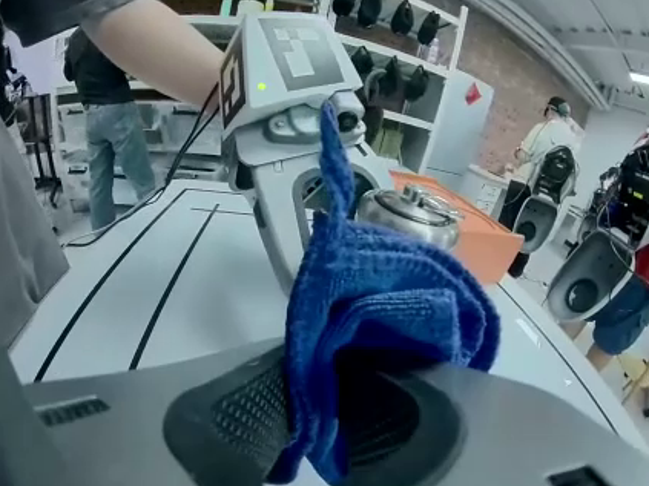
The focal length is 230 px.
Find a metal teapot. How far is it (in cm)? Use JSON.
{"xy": [410, 215], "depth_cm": 10.8}
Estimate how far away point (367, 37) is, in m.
1.738
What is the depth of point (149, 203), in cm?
32.2
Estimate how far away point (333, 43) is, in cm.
13.5
